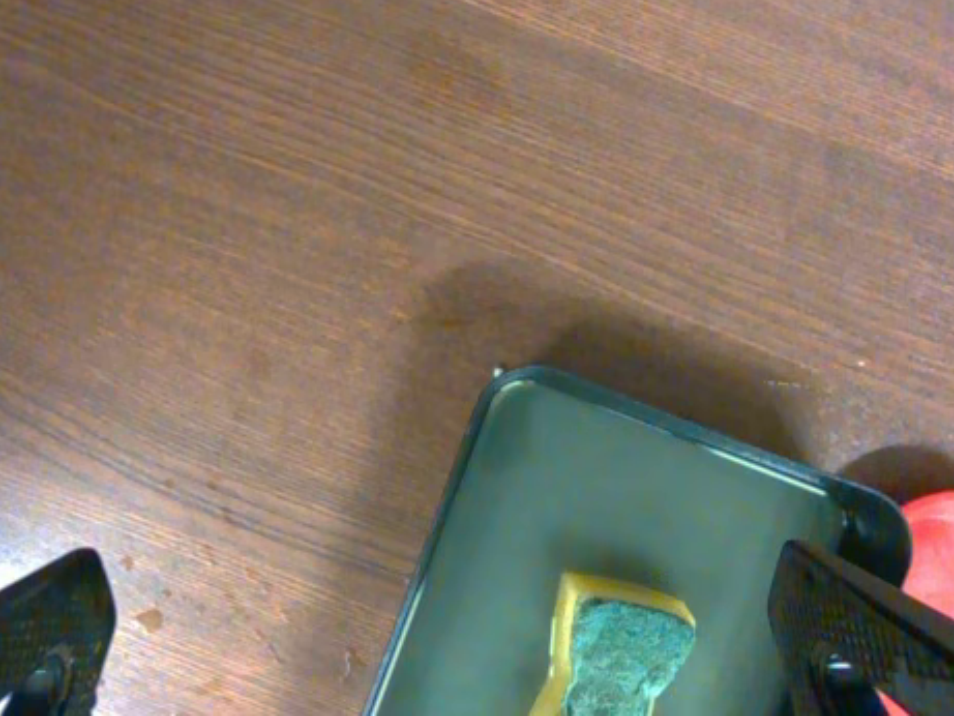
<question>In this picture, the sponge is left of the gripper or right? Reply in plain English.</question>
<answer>From what I can see, right.</answer>
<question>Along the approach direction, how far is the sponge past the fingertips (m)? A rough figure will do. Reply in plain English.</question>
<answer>Roughly 0.13 metres.</answer>
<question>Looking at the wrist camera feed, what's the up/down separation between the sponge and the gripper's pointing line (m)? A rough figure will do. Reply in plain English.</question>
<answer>Roughly 0.16 metres down.</answer>
